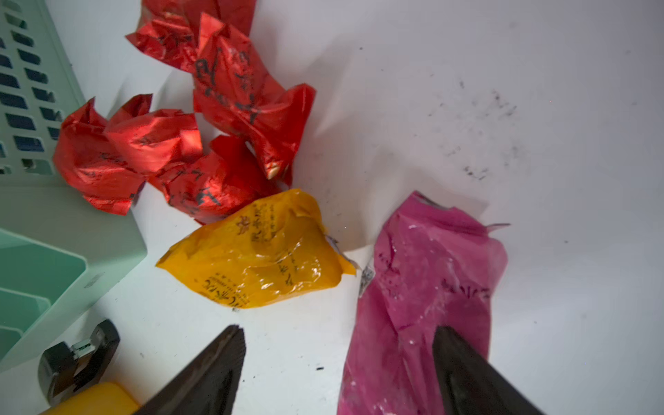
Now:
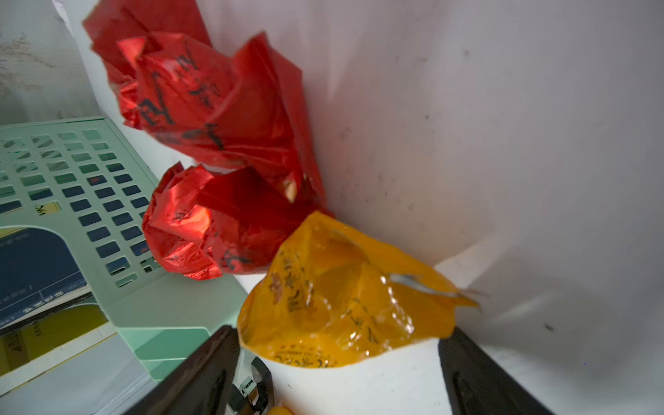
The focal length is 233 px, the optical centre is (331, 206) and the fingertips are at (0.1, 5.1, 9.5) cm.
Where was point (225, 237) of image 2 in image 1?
[213, 178]
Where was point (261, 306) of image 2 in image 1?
[223, 234]
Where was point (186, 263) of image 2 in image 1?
[99, 185]
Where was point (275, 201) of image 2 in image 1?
[254, 172]
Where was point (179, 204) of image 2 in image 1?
[152, 132]
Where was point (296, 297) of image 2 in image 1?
[258, 234]
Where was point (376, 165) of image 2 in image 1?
[328, 182]
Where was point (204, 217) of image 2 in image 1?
[167, 154]
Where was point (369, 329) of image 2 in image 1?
[289, 275]
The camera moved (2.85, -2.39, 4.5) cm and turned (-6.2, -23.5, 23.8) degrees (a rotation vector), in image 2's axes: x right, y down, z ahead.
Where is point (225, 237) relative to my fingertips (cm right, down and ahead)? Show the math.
In image 1: (213, 178)
Lens distortion: small
Without the rotation = (213, 178) rotated by (6.2, 23.5, -23.8) degrees = (309, 184)
Parallax in x = 309 - 225 = 84 px
Pixels from centre = 309 - 331 = -22 px
Depth = (focal length * move right - pixels from centre * move ahead) / parallax = (233 * 2.85 - (-22) * 4.5) / 84 = (664.05 - (-99)) / 84 = 763.05 / 84 = 9.1 cm
Right of the camera = (x - centre x) * depth / focal length = (225 - 331) * 9.1 / 233 = -4.1 cm
Down from the camera = (y - centre y) * depth / focal length = (237 - 206) * 9.1 / 233 = 1.2 cm
From the fingertips = (right, down, depth) - fingertips = (-4.1, 1.2, 9.1) - (0.1, 5.1, 9.5) = (-4.2, -3.9, -0.4) cm
Would the fingertips close on that exact spot? no
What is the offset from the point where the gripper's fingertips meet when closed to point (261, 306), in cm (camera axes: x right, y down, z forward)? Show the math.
In image 1: (223, 234)
Lens distortion: small
Without the rotation = (223, 234) rotated by (6.2, 23.5, -23.8) degrees = (337, 226)
Parallax in y = 226 - 306 = -80 px
Pixels from centre = 226 - 206 = 20 px
Depth = (focal length * move down - pixels from centre * move ahead) / parallax = (233 * (-2.39) - 20 * 4.5) / (-80) = (-556.87 - 90) / (-80) = -646.87 / (-80) = 8.1 cm
Right of the camera ≈ -2.4 cm
Down from the camera ≈ 3.2 cm
From the fingertips = (right, down, depth) - fingertips = (-2.4, 3.2, 8.1) - (0.1, 5.1, 9.5) = (-2.5, -1.9, -1.4) cm
Would the fingertips close on that exact spot? no
